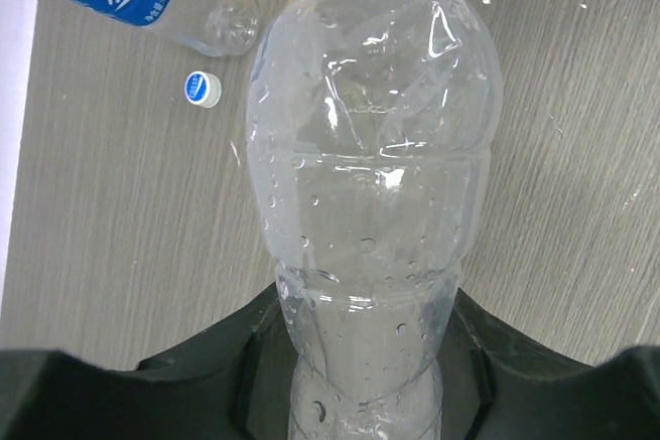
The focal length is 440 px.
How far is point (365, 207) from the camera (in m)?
0.083
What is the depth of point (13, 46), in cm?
50.4
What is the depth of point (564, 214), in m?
0.286
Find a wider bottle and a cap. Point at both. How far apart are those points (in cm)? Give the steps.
Wider bottle: at (204, 14), depth ~ 32.0 cm
Cap: at (201, 84), depth ~ 38.5 cm
Offset in the image plane ~ 4.1 cm
Depth offset = 38.5 - 32.0 = 6.5 cm
Total distance = sqrt(offset in the image plane**2 + depth offset**2) = sqrt(4.1**2 + 6.5**2) = 7.7 cm
